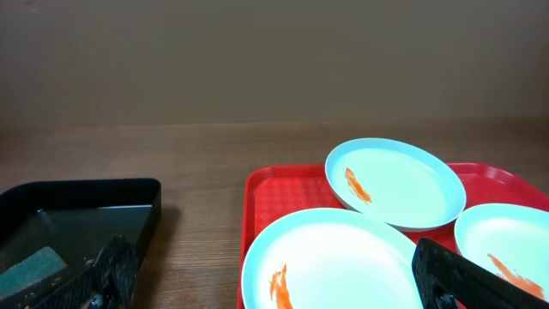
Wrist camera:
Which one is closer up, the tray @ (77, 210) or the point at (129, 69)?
the tray @ (77, 210)
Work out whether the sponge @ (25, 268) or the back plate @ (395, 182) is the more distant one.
the back plate
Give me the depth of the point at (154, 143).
53 cm
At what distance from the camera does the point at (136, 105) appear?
59 cm
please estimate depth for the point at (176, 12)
51 cm
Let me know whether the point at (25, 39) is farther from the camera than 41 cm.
yes
